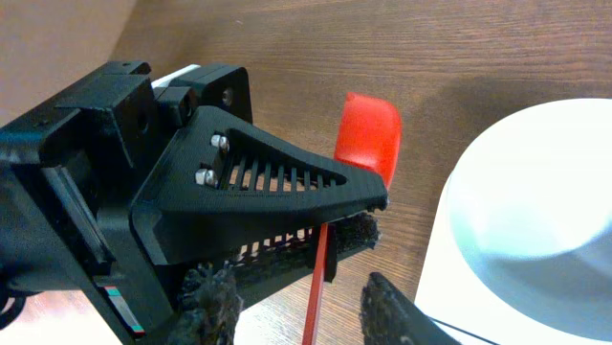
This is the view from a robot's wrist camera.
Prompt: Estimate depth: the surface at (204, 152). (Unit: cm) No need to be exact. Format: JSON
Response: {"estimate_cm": 10}

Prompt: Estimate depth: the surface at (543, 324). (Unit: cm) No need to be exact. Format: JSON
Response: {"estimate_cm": 14}

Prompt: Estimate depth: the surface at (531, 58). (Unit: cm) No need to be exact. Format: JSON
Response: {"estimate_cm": 26}

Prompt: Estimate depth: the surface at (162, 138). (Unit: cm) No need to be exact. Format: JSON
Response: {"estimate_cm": 11}

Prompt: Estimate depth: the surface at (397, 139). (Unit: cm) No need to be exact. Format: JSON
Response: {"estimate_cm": 13}

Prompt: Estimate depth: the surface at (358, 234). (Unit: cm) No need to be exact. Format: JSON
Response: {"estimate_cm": 12}

